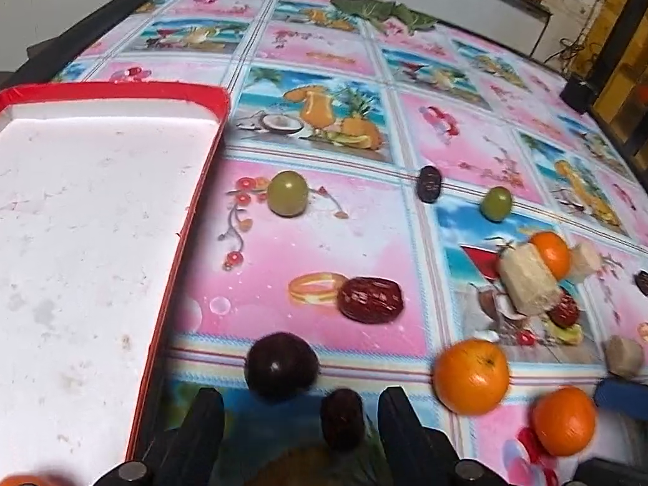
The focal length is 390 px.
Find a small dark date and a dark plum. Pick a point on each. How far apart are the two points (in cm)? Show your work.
Small dark date: pixel (342, 419), depth ≈ 14.6 cm
Dark plum: pixel (281, 365), depth ≈ 14.6 cm
Offset across the image ≈ 3.2 cm
Depth offset = 14.6 - 14.6 = 0.0 cm
Straight-line distance = √(offset across the image² + depth offset²) = √(3.2² + 0.0²) = 3.2 cm
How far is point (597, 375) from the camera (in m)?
0.197
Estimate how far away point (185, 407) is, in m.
0.151
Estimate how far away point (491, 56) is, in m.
0.515
